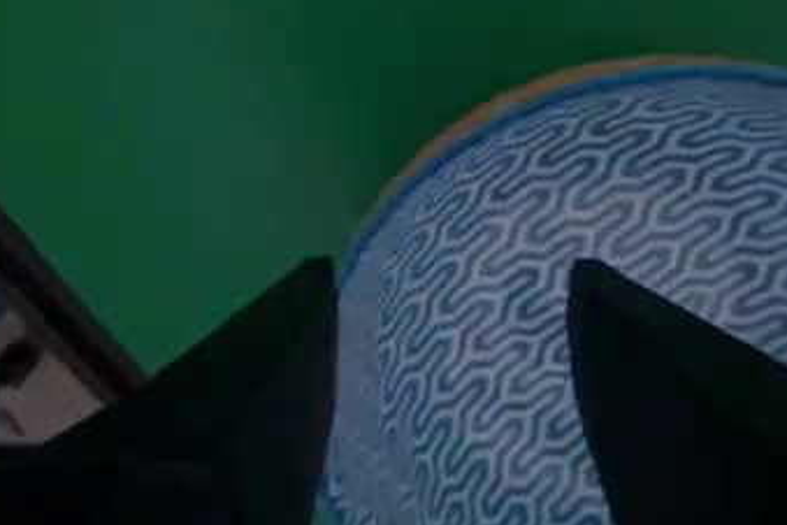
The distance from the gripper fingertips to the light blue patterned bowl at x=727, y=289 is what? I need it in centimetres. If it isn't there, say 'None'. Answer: Roughly 4 centimetres.
